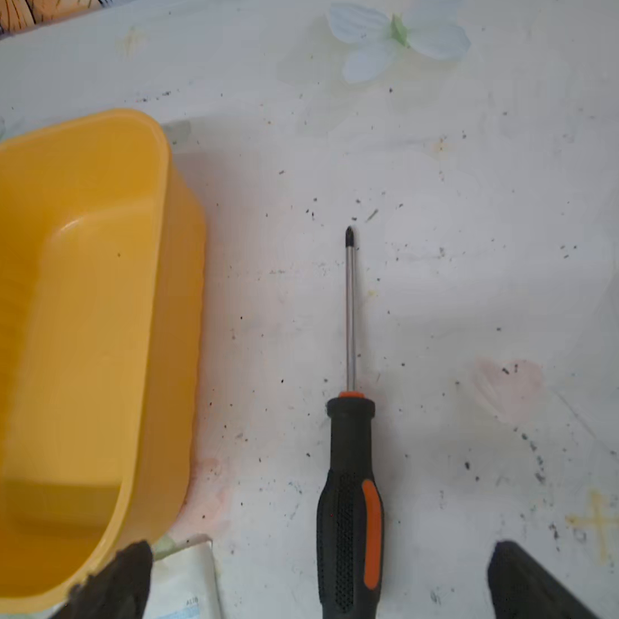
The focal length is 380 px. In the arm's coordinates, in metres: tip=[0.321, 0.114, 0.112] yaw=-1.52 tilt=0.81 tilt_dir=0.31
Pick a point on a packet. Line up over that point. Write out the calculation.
Packet: at (176, 615)
Where the gripper would land: (363, 519)
Gap right in the image ~ -0.099 m
Gap up in the image ~ -0.046 m
Image right, in the arm's axes = (cos(yaw), sin(yaw)) = (cos(-1.52), sin(-1.52)) = (0.051, -0.999)
Image up, in the arm's axes = (-sin(yaw), cos(yaw)) = (0.999, 0.051)
Move = gap right * image right + gap up * image up = -0.099 * (0.051, -0.999) + (-0.046) * (0.999, 0.051) = (-0.051, 0.097) m
Target = tip + move = (0.321, 0.114) + (-0.051, 0.097) = (0.270, 0.211) m
Length of the move = sqrt((-0.051)**2 + 0.097**2) = 0.110 m
Lined up already (within 0.02 m)? 0.110 >= 0.02, so no
